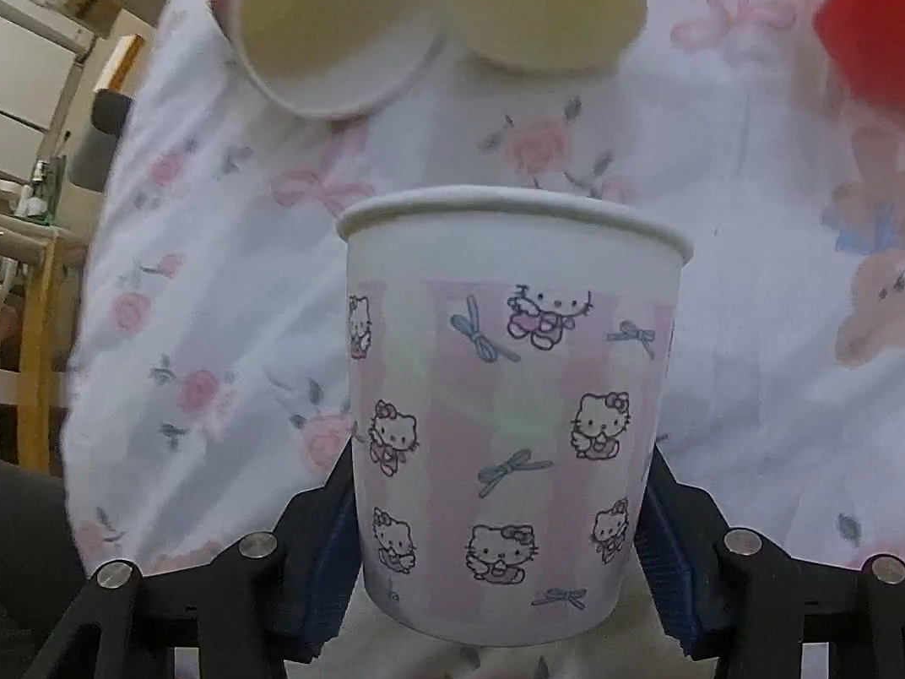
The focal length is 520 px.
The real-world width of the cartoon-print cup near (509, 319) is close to five centimetres.
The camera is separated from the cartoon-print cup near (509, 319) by seven centimetres.
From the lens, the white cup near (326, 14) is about seventeen centimetres away.
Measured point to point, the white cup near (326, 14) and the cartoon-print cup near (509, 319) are seventeen centimetres apart.
